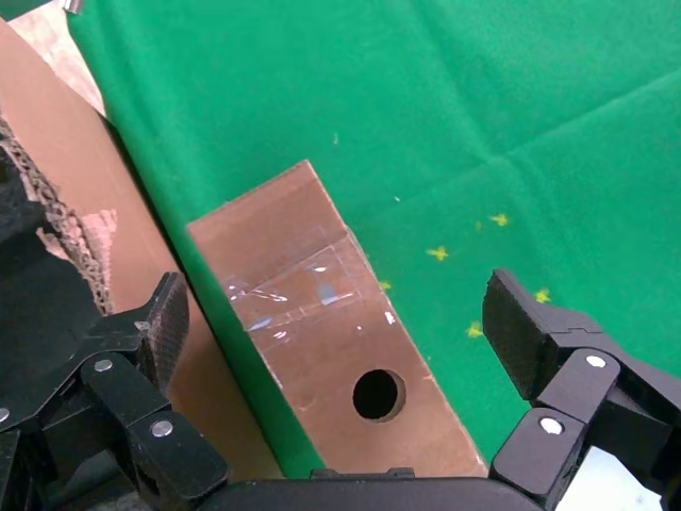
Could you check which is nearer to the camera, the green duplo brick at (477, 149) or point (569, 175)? No green duplo brick visible.
At which pixel can you see a cardboard box, and how far away, in centimetres? (332, 331), 16.7cm
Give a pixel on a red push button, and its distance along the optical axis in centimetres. Not in the image.
